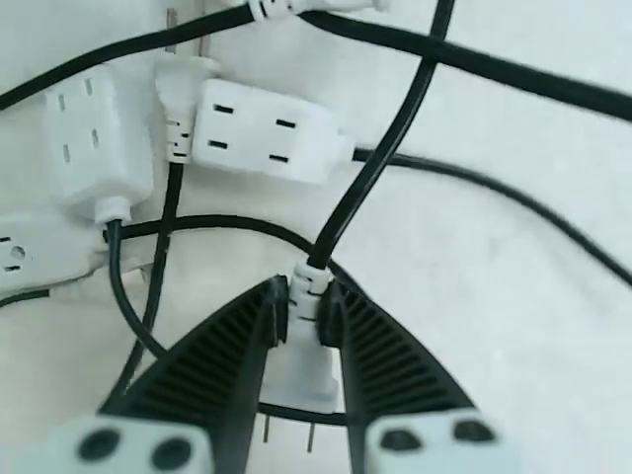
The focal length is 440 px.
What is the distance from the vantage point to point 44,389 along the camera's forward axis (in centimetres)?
20.5

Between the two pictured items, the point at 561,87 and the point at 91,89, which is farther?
the point at 91,89

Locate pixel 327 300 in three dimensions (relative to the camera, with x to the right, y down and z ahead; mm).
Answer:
(1, 18, 126)

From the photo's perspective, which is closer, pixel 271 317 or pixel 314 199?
pixel 271 317

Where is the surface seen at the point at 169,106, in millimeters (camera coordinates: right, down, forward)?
(-57, -48, 165)

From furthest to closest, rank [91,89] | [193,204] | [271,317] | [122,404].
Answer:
[193,204]
[91,89]
[271,317]
[122,404]

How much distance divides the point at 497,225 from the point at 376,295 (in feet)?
0.182

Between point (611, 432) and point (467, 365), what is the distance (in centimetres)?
7.1

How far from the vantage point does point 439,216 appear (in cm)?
17.6

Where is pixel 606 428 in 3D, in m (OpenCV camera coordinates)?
(0.123, 0.083, 0.193)

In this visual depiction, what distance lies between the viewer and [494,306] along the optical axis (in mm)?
184

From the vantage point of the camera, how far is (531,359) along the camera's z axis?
18.8cm

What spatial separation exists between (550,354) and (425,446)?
139 mm

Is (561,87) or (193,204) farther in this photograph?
(193,204)

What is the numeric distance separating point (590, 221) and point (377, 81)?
0.098 meters

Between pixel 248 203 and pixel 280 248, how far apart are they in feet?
0.074

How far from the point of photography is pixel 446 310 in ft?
0.607

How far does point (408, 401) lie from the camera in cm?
8.6

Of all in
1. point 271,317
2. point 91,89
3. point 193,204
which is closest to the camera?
point 271,317

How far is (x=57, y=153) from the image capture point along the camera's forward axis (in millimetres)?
159

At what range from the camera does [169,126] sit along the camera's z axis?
0.166 meters

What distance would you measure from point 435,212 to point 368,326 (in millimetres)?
80

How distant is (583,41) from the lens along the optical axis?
0.157m
